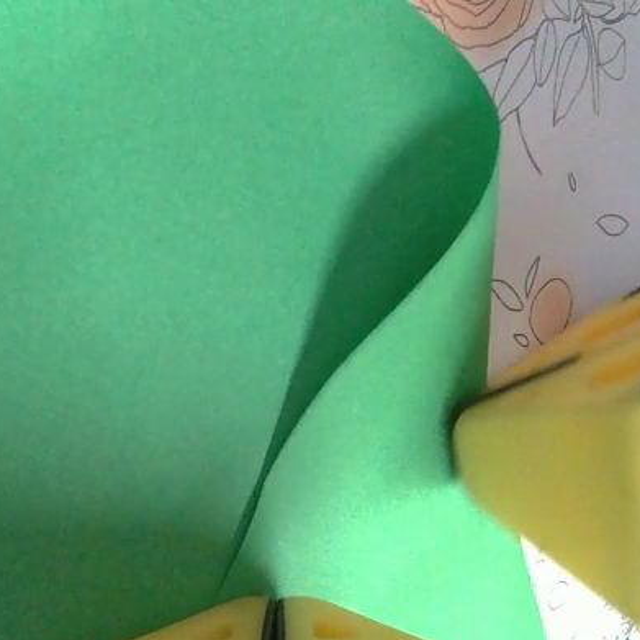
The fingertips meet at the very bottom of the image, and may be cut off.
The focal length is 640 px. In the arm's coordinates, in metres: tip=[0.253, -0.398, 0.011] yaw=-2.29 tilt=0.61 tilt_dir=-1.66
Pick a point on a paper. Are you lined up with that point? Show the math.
Paper: at (87, 293)
Going straight down, the gripper lands at: (268, 626)
Gap right in the image ~ -0.024 m
Gap up in the image ~ 0.048 m
Image right, in the arm's axes = (cos(yaw), sin(yaw)) = (cos(-2.29), sin(-2.29)) = (-0.659, -0.752)
Image up, in the arm's axes = (-sin(yaw), cos(yaw)) = (0.752, -0.659)
Move = gap right * image right + gap up * image up = -0.024 * (-0.659, -0.752) + 0.048 * (0.752, -0.659) = (0.052, -0.014) m
New position = tip + move = (0.253, -0.398) + (0.052, -0.014) = (0.305, -0.412) m
Distance to move = sqrt(0.052**2 + (-0.014)**2) = 0.054 m
Lined up (within 0.02 m)? 0.054 >= 0.02, so no
